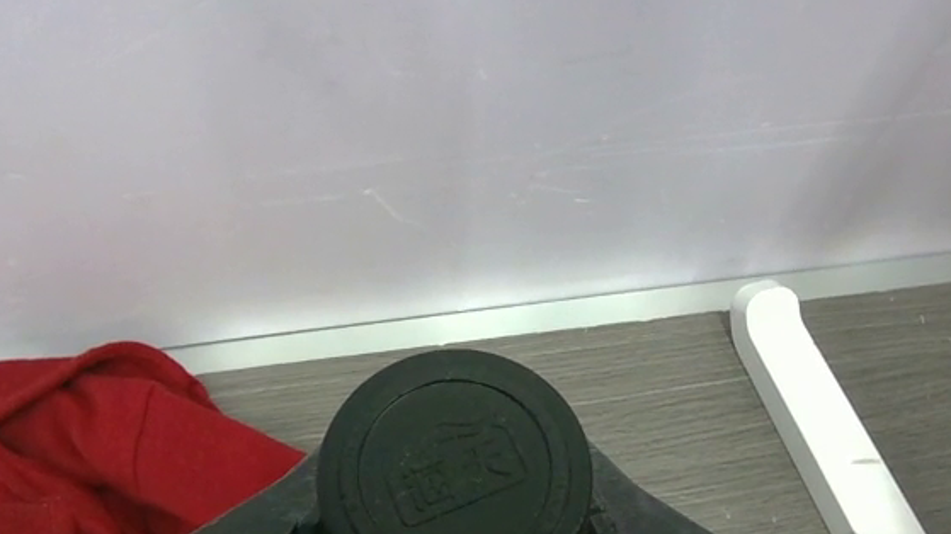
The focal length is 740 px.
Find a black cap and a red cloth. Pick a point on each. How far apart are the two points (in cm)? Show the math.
Black cap: pixel (453, 468), depth ≈ 9.0 cm
Red cloth: pixel (82, 456), depth ≈ 30.6 cm
Offset across the image ≈ 16.3 cm
Depth offset = 30.6 - 9.0 = 21.6 cm
Total distance = sqrt(offset across the image^2 + depth offset^2) = sqrt(16.3^2 + 21.6^2) = 27.1 cm
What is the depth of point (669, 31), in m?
0.264
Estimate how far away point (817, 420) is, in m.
0.335
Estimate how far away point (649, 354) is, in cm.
37.2
